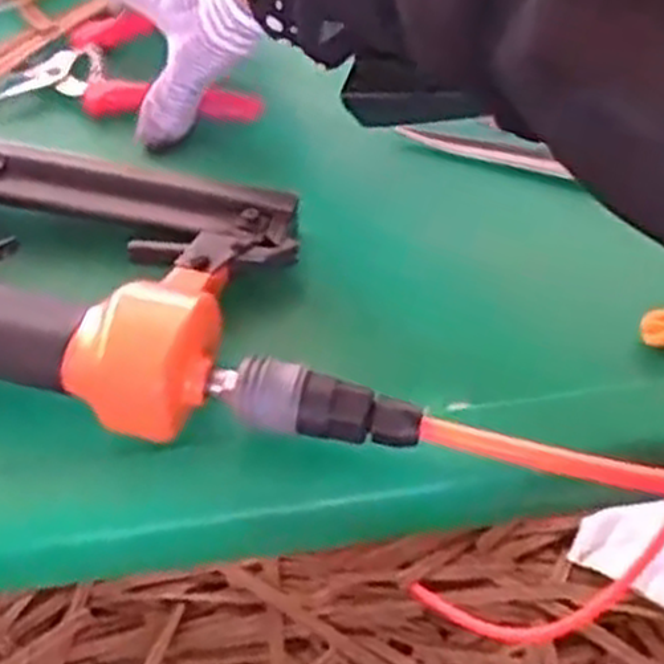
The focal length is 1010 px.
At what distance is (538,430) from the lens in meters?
0.430

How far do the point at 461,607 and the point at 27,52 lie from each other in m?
0.565

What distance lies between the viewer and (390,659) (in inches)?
33.27

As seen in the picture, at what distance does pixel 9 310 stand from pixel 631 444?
26.0cm

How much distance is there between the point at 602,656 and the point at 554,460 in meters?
0.502

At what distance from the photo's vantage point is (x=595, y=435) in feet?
1.407

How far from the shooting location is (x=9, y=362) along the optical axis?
40.7 centimetres

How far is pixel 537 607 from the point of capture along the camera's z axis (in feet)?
2.807

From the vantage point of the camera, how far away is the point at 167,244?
45.3cm

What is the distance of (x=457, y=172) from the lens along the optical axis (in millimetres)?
515

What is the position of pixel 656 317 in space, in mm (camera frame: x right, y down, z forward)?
(135, -8, 434)

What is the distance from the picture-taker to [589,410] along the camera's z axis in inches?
16.86

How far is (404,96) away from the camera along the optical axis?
1.440ft

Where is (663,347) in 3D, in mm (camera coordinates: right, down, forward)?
(138, 5, 438)

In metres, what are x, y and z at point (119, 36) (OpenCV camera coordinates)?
(-0.125, -0.174, 0.570)
